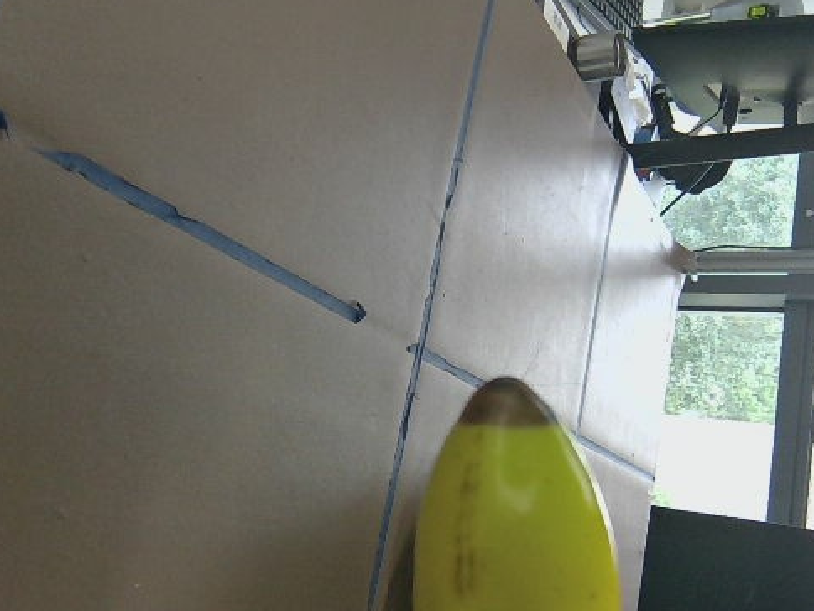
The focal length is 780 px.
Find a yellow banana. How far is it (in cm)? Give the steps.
Pixel: (514, 591)
Opposite edges: (414, 566), (617, 573)
Apparent size = sqrt((617 - 414)**2 + (573 - 566)**2) = 203 px
Physical size ~ 3.5 cm
Depth = focal length * physical size / apparent size = 780 * 3.5 / 203 = 13.4 cm
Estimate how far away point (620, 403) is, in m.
1.125
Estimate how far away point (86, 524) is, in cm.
39.0
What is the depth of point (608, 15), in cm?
123.1
